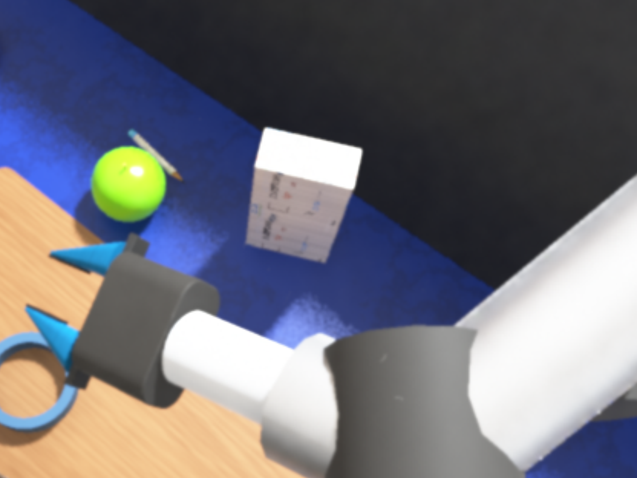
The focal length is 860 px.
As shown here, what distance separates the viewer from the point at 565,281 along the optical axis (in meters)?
0.400

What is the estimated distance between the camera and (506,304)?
410 millimetres

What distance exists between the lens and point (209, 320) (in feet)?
1.559

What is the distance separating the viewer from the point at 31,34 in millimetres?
983

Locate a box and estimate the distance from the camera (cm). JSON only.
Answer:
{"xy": [300, 193], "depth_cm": 78.0}

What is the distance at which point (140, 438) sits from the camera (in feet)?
2.703

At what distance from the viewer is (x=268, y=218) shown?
0.843 meters

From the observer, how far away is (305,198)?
2.582 feet

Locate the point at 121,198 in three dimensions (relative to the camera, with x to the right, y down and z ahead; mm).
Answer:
(-199, -41, 852)

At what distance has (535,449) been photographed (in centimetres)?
39.9

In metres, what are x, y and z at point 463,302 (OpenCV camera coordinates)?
(0.150, 0.067, 0.922)
